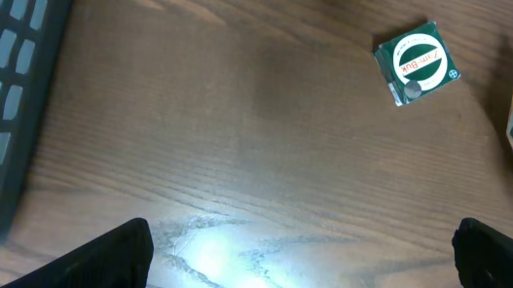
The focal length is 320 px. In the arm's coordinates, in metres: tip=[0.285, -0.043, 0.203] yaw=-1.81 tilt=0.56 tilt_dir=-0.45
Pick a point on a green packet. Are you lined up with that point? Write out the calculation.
Green packet: at (413, 57)
Going straight down, the gripper lands at: (270, 179)
Gap right in the image ≈ 0.135 m
Gap up in the image ≈ 0.119 m
Image right, in the arm's axes = (cos(yaw), sin(yaw)) = (cos(-1.81), sin(-1.81)) = (-0.237, -0.972)
Image up, in the arm's axes = (-sin(yaw), cos(yaw)) = (0.972, -0.237)
Move = gap right × image right + gap up × image up = 0.135 × (-0.237, -0.972) + 0.119 × (0.972, -0.237) = (0.084, -0.159) m
Goal = tip + move = (0.285, -0.043) + (0.084, -0.159) = (0.369, -0.202) m
Distance to move = √(0.084² + (-0.159)²) = 0.180 m
Lined up (within 0.02 m)? 0.180 ≥ 0.02, so no
